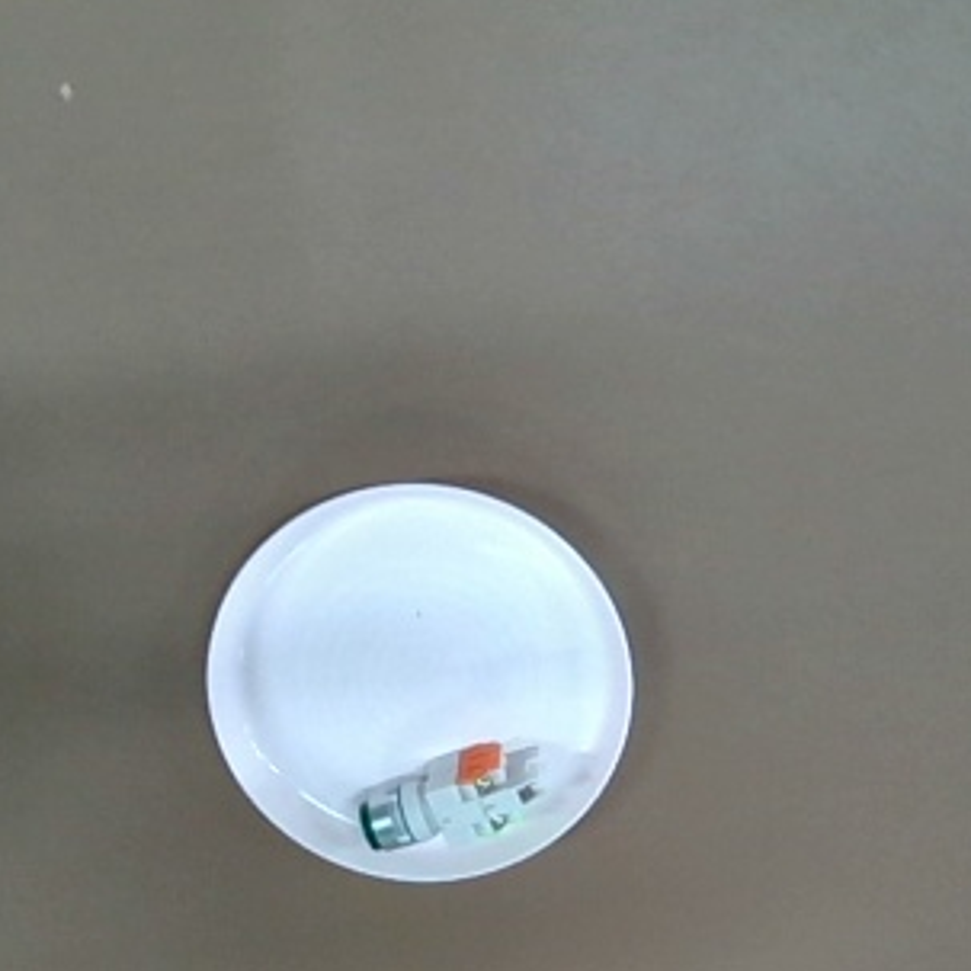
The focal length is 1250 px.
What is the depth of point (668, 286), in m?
0.511
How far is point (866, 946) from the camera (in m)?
0.607
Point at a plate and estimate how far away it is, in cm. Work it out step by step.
Pixel: (418, 623)
Endpoints: (206, 682), (632, 682)
Apparent size = 632 - 206 = 426 px
Actual size ≈ 18.7 cm
Distance from the camera = focal length * actual size / apparent size = 1250 * 18.7 / 426 = 54.9 cm
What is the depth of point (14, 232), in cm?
49.9
